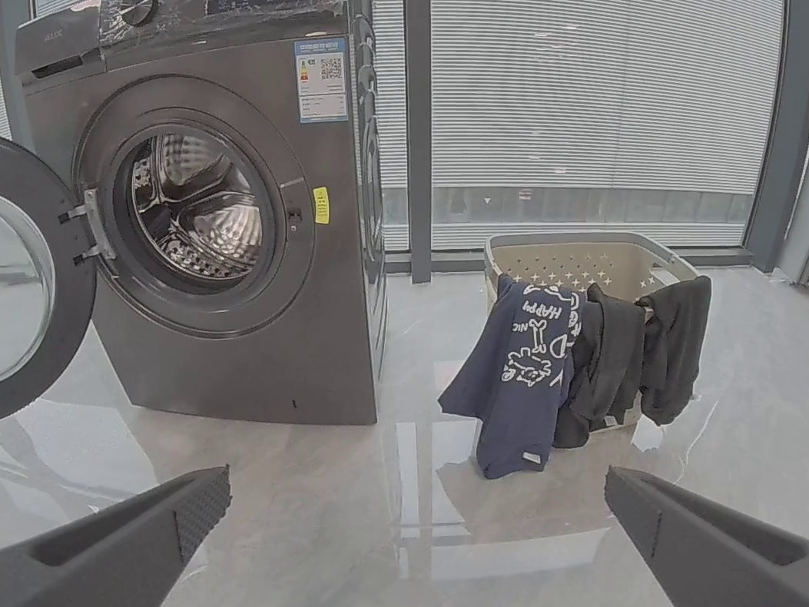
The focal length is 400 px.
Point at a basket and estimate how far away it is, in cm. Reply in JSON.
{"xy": [629, 266], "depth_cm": 82.1}
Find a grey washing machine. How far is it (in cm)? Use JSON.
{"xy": [203, 184], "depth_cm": 86.9}
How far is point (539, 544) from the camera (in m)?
0.554
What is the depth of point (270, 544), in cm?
56.4
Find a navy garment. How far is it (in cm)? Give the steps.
Position in the image: (511, 384)
Edges: (464, 364), (566, 395)
Span in the image = sqrt((566 - 464)**2 + (395 - 364)**2) = 107 px
Actual span ~ 17.3 cm
Depth = focal length * actual span / span in the image = 400 * 17.3 / 107 = 64.7 cm
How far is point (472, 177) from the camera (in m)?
1.363
